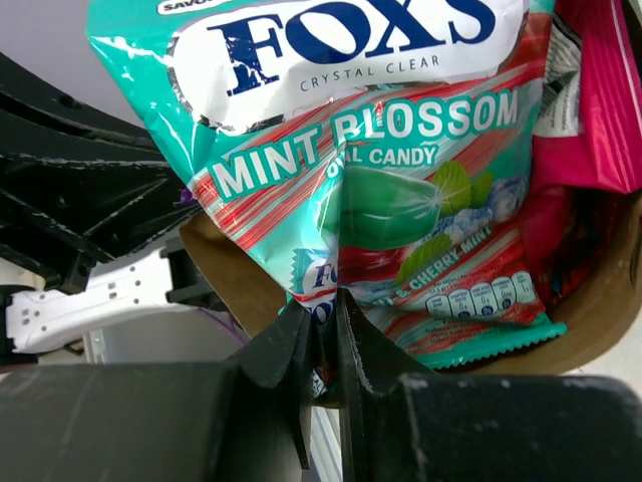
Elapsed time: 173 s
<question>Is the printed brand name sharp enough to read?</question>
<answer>Yes, the large brand lettering is clear and easy to read.</answer>
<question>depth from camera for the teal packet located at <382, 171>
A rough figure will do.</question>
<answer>approx. 13 centimeters</answer>
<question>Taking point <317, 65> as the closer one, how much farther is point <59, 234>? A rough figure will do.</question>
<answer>approx. 7 centimeters</answer>
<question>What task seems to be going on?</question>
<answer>A gripper seems to be picking up or placing a candy bag at a brown container.</answer>
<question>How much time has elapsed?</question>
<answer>173 s</answer>
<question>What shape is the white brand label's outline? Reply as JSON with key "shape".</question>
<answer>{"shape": "rounded oval"}</answer>
